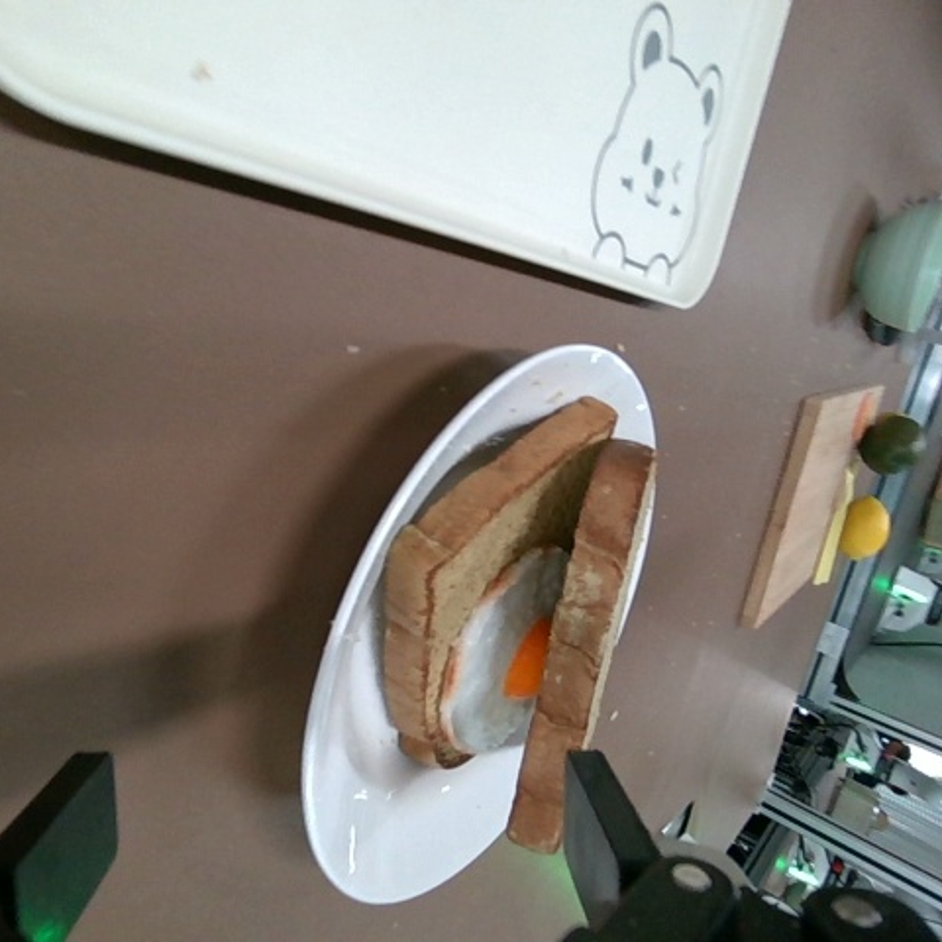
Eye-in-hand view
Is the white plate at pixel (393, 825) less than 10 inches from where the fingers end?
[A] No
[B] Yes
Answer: B
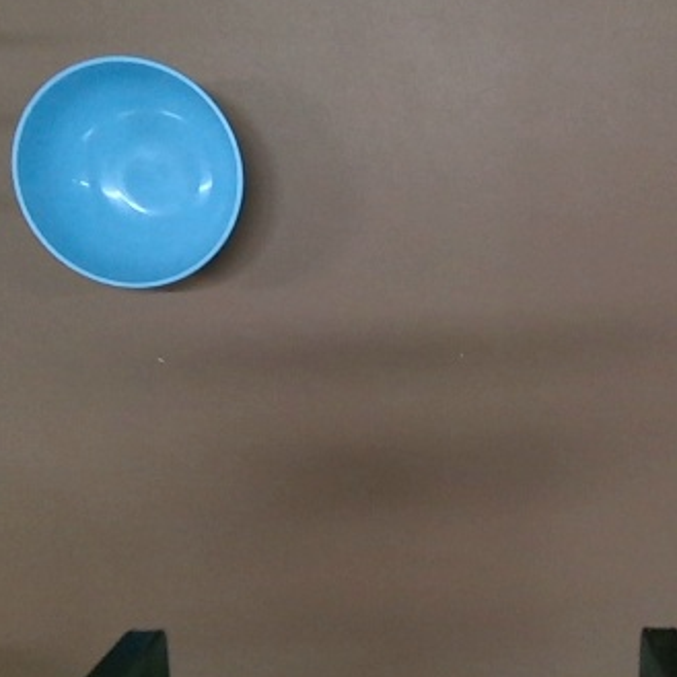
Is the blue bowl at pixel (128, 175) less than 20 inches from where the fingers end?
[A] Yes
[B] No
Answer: A
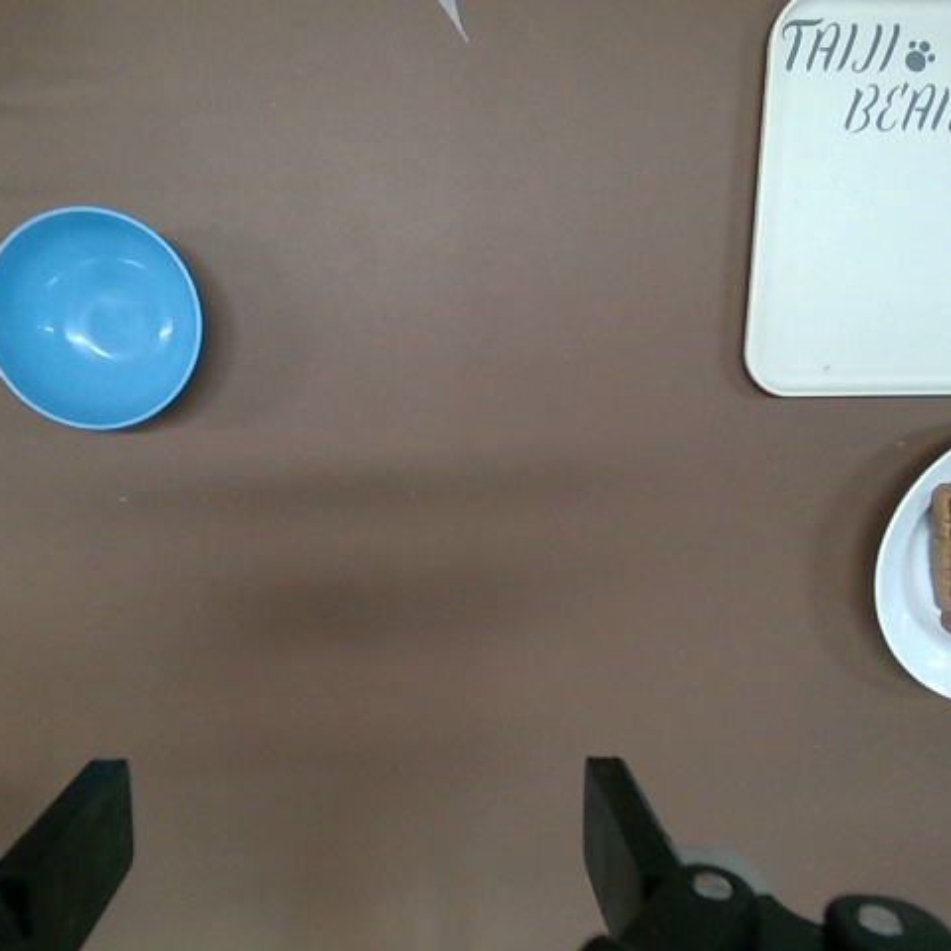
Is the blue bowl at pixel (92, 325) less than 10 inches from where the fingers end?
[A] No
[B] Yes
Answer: A
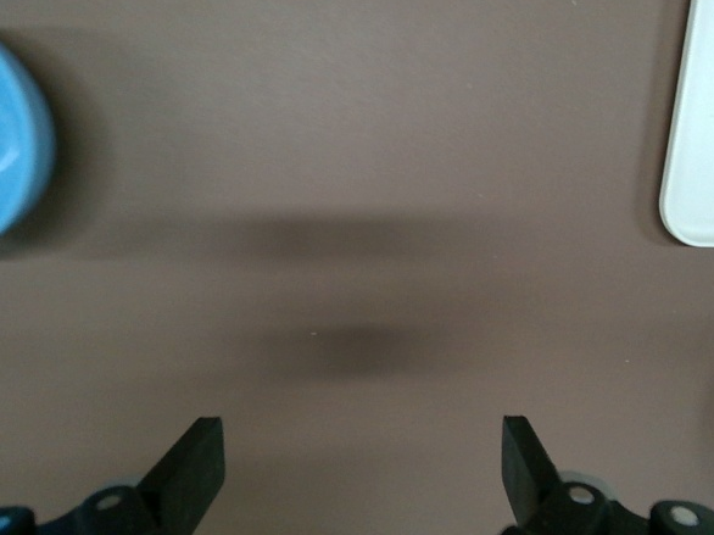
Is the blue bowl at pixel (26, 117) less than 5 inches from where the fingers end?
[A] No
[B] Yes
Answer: A
